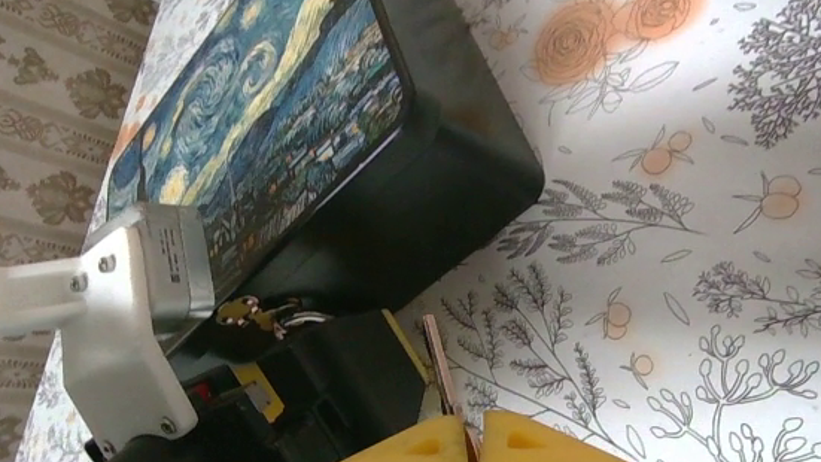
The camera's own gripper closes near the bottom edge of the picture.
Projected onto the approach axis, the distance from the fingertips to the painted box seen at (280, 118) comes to 17 cm.
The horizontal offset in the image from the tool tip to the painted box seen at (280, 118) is 8 cm to the left.
